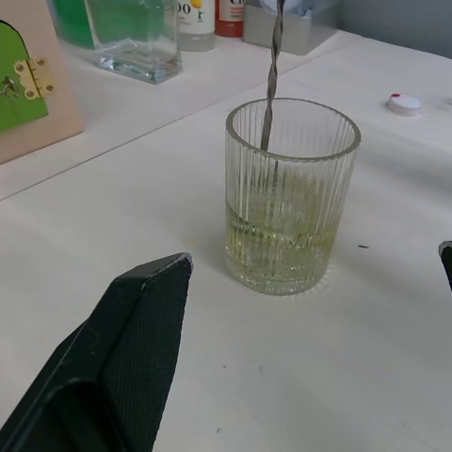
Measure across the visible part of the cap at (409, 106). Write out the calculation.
Real size ≈ 4.0 cm
Opposite edges: (388, 99), (421, 110)
Size in the image = sqrt((421 - 388)^2 + (110 - 99)^2) = 35 px
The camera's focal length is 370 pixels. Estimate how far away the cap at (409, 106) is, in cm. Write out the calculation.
Distance from the camera = focal length * real size / size in the image = 370 * 4.0 / 35 = 42.3 cm
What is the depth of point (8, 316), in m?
0.197
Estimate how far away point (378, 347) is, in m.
0.201
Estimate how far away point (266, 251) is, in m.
0.197
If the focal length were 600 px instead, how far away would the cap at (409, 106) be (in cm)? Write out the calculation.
Distance from the camera = focal length * real size / size in the image = 600 * 4.0 / 35 = 68.6 cm
